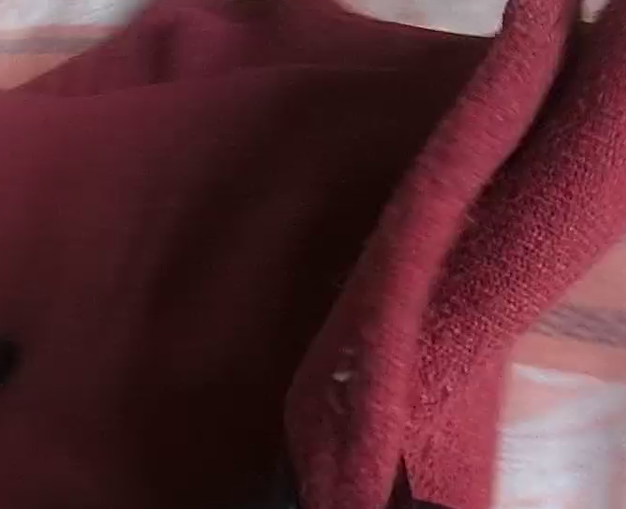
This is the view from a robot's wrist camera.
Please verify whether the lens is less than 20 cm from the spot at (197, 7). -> No.
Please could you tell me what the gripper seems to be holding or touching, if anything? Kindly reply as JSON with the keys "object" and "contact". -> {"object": "dark red knitted fabric", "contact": "appears to be touching or holding a fold at the bottom of the view"}
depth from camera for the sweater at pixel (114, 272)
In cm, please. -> 22.8 cm.
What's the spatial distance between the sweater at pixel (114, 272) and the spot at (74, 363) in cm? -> roughly 4.1 cm
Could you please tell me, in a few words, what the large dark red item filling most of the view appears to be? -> A piece of knitted fabric, probably a garment
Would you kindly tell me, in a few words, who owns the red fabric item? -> Sorry, the photo can't show that.
